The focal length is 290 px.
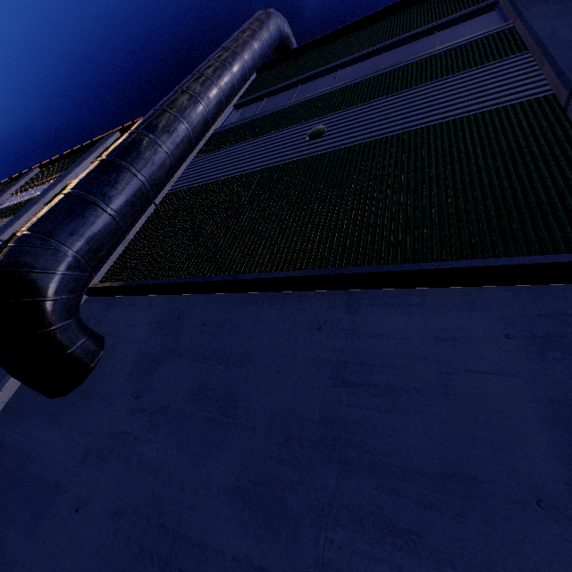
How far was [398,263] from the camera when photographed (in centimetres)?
296

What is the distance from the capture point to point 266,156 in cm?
584

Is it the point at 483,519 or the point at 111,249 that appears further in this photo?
the point at 111,249

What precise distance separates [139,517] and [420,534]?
2.20m

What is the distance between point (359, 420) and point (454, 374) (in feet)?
2.58

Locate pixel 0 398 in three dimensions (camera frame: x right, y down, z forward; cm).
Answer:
(-410, 161, 411)

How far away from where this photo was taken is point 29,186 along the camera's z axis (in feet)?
51.6

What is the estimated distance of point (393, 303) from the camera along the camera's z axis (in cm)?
270

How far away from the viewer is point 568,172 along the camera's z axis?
2820mm

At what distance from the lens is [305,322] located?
296 centimetres

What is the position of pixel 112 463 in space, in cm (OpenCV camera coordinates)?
(-172, 176, 283)

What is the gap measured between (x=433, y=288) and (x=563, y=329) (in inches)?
35.5

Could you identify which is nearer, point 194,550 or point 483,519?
point 483,519

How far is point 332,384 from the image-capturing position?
2453mm

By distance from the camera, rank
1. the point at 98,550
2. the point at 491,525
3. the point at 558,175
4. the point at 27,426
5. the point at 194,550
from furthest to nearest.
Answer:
1. the point at 27,426
2. the point at 558,175
3. the point at 98,550
4. the point at 194,550
5. the point at 491,525

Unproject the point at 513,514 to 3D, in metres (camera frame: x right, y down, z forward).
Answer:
(1.28, 1.28, 1.61)

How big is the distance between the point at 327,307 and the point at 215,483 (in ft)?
6.01

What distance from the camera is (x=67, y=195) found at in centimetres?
394

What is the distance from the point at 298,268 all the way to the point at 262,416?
1.71 metres

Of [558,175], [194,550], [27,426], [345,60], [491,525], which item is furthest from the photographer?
[345,60]

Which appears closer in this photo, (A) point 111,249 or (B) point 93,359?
(B) point 93,359

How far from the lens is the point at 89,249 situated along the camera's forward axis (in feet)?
12.6

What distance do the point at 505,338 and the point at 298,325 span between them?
1721mm
